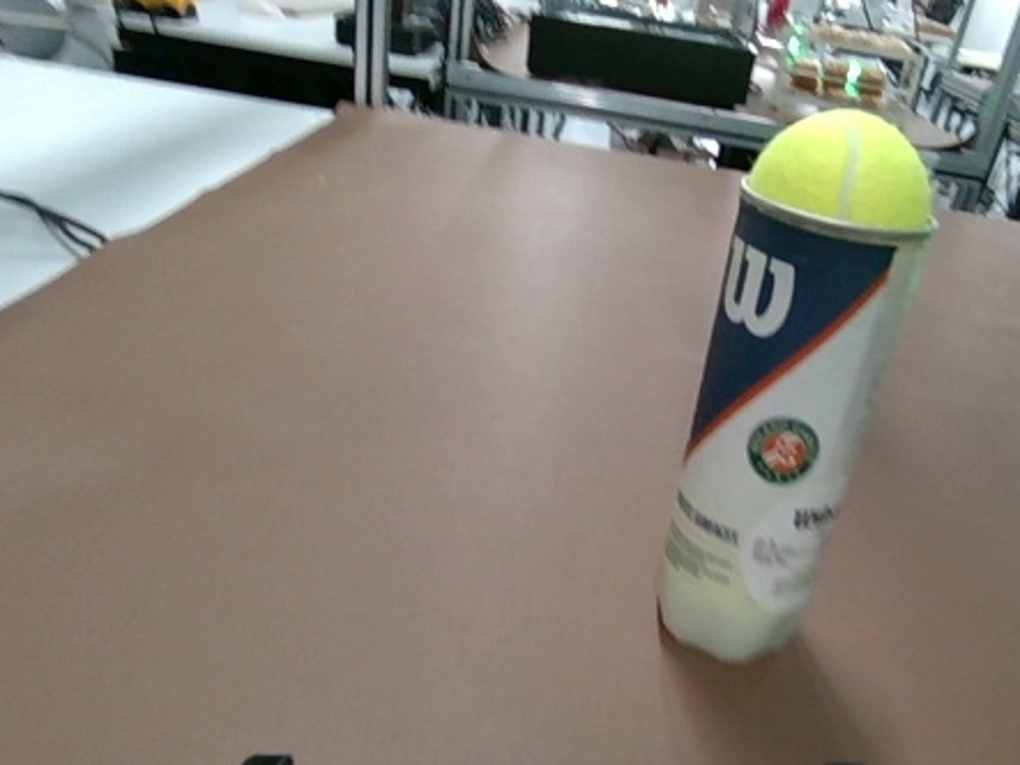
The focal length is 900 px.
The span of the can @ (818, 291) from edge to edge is 69 mm.
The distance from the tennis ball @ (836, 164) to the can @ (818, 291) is 44 mm.
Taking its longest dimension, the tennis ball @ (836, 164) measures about 60 mm.
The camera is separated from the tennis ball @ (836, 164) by 314 mm.
